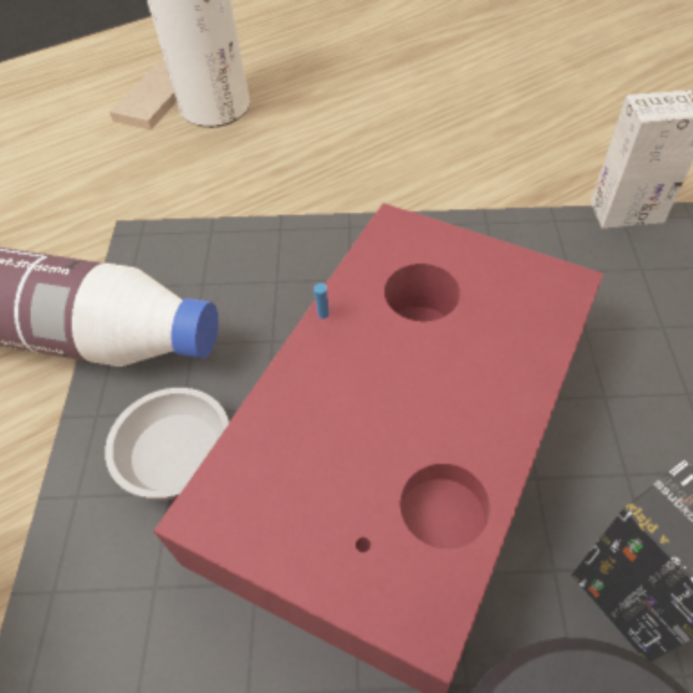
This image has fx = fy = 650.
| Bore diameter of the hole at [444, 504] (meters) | 0.037 metres |
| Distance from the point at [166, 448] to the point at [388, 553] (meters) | 0.137 metres |
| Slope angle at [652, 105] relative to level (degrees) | 0° |
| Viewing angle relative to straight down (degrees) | 36° |
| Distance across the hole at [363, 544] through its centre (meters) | 0.006 metres |
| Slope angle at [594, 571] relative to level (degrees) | 90° |
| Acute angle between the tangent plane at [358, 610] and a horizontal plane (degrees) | 0° |
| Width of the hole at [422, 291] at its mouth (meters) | 0.039 metres |
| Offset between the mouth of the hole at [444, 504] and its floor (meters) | 0.016 metres |
